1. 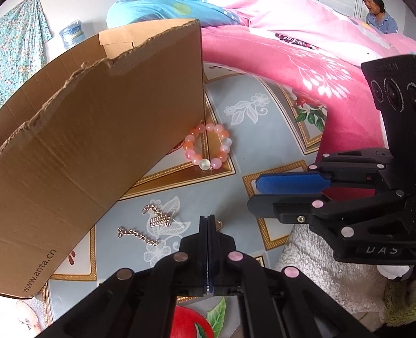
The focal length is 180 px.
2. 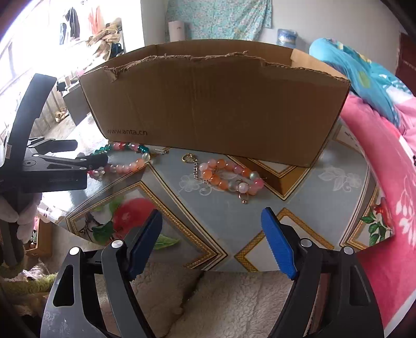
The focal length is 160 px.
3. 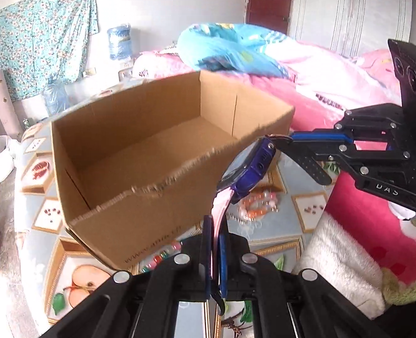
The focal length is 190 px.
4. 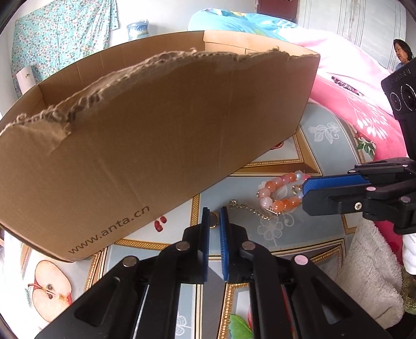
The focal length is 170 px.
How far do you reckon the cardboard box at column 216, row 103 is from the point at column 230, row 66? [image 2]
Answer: Roughly 1.5 inches
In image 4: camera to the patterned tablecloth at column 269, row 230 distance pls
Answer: Roughly 4.9 inches
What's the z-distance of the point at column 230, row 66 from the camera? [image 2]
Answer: Roughly 4.2 inches
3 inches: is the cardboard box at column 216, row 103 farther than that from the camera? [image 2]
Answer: Yes
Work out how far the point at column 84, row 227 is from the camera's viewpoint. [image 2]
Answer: Roughly 4.9 inches
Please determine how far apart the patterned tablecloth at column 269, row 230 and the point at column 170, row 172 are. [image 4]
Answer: Roughly 3.5 inches
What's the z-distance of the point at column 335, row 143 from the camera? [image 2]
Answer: Roughly 7.2 inches
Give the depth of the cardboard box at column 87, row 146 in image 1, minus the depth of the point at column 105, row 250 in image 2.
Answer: 1.3 inches
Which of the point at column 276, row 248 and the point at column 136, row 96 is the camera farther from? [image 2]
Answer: The point at column 136, row 96
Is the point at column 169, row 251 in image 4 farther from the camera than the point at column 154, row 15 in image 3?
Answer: No
